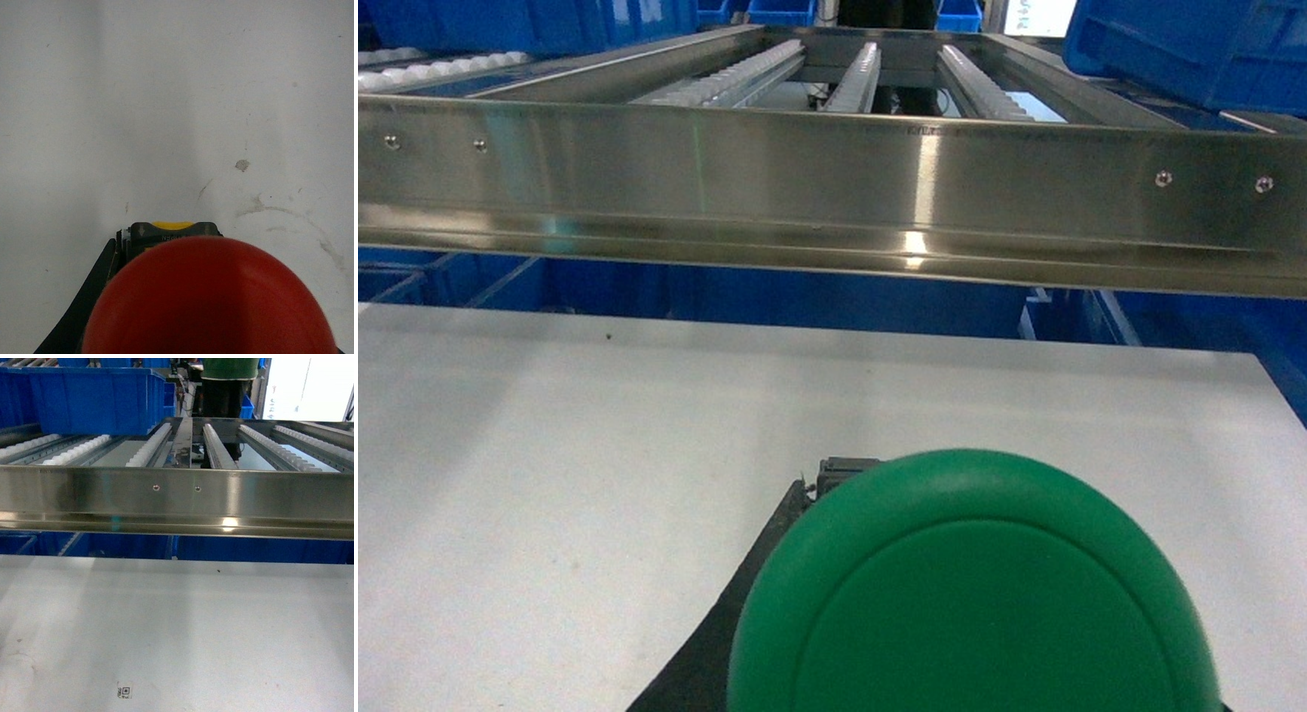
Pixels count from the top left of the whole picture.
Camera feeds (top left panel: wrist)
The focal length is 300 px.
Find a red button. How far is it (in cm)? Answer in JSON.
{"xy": [205, 303], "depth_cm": 5.6}
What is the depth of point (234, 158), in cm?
12.1
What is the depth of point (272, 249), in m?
0.112
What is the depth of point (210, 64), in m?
0.128
